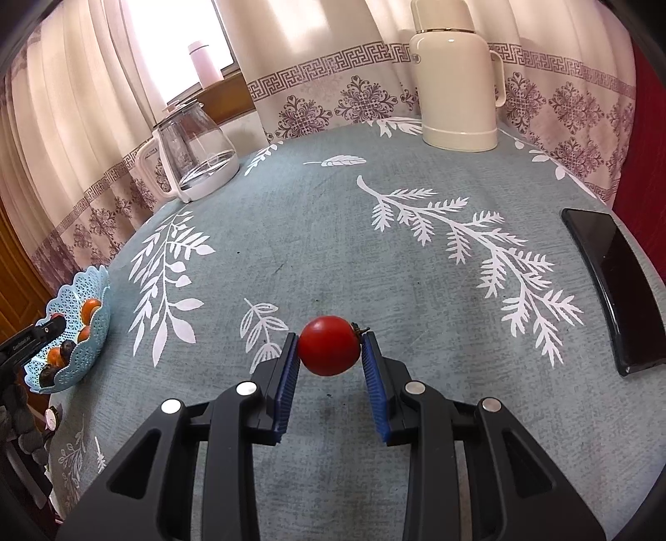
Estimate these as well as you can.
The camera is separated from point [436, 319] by 14.7 cm.
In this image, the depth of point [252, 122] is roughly 56.8 cm.
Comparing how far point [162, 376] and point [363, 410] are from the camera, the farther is point [162, 376].
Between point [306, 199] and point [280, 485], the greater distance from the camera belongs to point [306, 199].
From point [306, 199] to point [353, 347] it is 22.1 cm.
